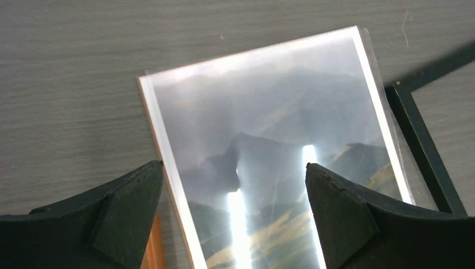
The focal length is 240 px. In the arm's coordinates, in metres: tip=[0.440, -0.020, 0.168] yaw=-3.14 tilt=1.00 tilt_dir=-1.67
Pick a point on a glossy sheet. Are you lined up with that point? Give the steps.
Glossy sheet: pixel (259, 111)
Going straight down, the gripper lands at: (216, 164)
Error right in the image ≈ 0.053 m
Error up in the image ≈ 0.066 m
Image right, in the arm's axes = (cos(yaw), sin(yaw)) = (cos(-3.14), sin(-3.14)) = (-1.000, -0.002)
Image up, in the arm's axes = (-sin(yaw), cos(yaw)) = (0.002, -1.000)
Move = error right × image right + error up × image up = 0.053 × (-1.000, -0.002) + 0.066 × (0.002, -1.000) = (-0.053, -0.066) m
Goal = tip + move = (0.440, -0.020) + (-0.053, -0.066) = (0.387, -0.086) m
Distance to move = √((-0.053)² + (-0.066)²) = 0.085 m
Lined up (within 0.02 m)? 0.085 ≥ 0.02, so no
